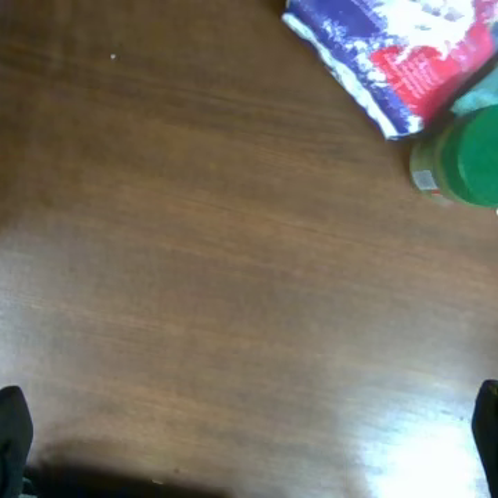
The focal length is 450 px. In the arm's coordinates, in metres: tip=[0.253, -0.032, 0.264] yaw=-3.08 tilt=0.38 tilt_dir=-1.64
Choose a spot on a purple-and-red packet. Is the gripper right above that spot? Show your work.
Purple-and-red packet: at (412, 50)
Where the gripper would land: (235, 264)
Gap right in the picture ≈ 0.115 m
Gap up in the picture ≈ 0.151 m
Picture right, in the arm's axes = (cos(yaw), sin(yaw)) = (cos(-3.08), sin(-3.08)) = (-0.998, -0.062)
Picture up, in the arm's axes = (-sin(yaw), cos(yaw)) = (0.062, -0.998)
Move = gap right × picture right + gap up × picture up = 0.115 × (-0.998, -0.062) + 0.151 × (0.062, -0.998) = (-0.105, -0.158) m
New position = tip + move = (0.253, -0.032) + (-0.105, -0.158) = (0.148, -0.190) m
Distance to move = √((-0.105)² + (-0.158)²) = 0.190 m
Lined up (within 0.02 m)? 0.190 ≥ 0.02, so no
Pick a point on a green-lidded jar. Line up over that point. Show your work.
Green-lidded jar: at (491, 157)
Where the gripper would land: (235, 264)
Gap right in the picture ≈ 0.161 m
Gap up in the picture ≈ 0.080 m
Picture right, in the arm's axes = (cos(yaw), sin(yaw)) = (cos(-3.08), sin(-3.08)) = (-0.998, -0.062)
Picture up, in the arm's axes = (-sin(yaw), cos(yaw)) = (0.062, -0.998)
Move = gap right × picture right + gap up × picture up = 0.161 × (-0.998, -0.062) + 0.080 × (0.062, -0.998) = (-0.156, -0.090) m
New position = tip + move = (0.253, -0.032) + (-0.156, -0.090) = (0.097, -0.122) m
Distance to move = √((-0.156)² + (-0.090)²) = 0.180 m
Lined up to begin with (within 0.02 m)? 0.180 ≥ 0.02, so no
